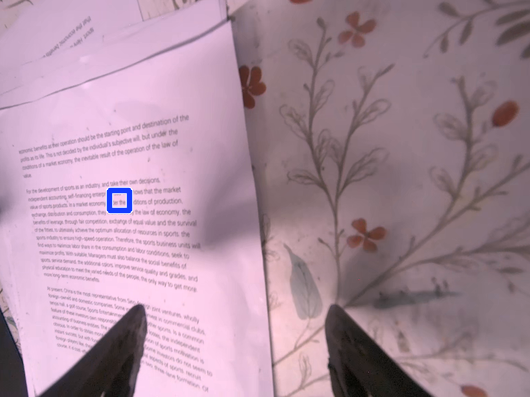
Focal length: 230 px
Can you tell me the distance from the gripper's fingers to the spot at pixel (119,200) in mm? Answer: Around 95mm.
